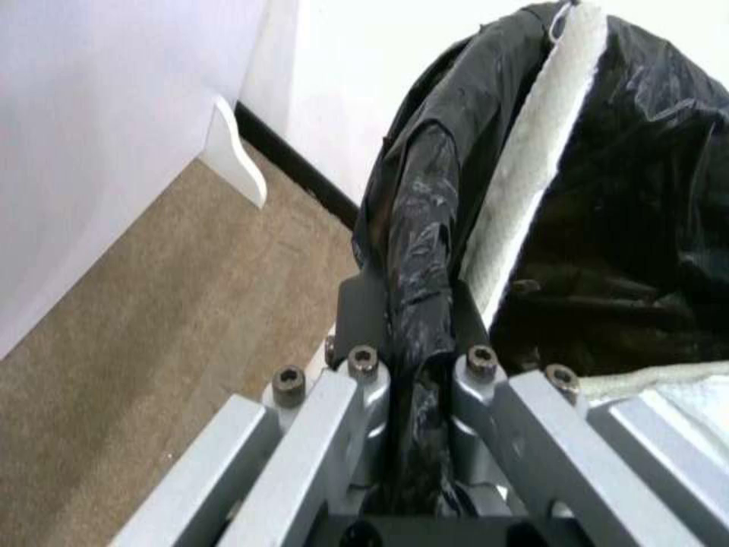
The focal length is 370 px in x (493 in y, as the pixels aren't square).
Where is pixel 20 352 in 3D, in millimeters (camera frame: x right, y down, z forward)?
(-404, 69, 430)

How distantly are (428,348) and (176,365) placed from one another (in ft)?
1.678

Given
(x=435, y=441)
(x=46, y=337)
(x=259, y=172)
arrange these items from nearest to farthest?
(x=435, y=441)
(x=46, y=337)
(x=259, y=172)

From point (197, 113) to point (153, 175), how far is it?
10.7 cm

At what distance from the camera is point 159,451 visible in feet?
1.524

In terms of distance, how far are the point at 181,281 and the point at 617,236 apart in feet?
1.866

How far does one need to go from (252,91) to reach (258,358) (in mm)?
406

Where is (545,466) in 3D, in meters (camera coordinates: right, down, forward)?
(0.037, 0.029, 0.075)

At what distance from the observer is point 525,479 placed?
82 millimetres

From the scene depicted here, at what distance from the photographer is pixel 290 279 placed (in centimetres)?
69.7

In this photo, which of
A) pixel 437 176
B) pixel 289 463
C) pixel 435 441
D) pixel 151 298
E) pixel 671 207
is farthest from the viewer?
pixel 151 298

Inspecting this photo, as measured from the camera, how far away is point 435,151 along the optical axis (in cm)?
12.4

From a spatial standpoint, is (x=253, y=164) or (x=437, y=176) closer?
(x=437, y=176)

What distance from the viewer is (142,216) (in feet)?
1.911

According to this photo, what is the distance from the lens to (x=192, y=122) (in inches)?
23.56

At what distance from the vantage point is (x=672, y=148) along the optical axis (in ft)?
0.550

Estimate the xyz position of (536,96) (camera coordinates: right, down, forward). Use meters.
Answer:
(0.066, -0.051, 0.142)

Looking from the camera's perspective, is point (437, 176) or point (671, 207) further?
point (671, 207)

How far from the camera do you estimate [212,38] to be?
1.733 feet

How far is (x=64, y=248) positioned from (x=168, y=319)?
146 mm

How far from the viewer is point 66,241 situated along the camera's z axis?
43.5cm

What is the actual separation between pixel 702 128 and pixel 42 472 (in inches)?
23.20
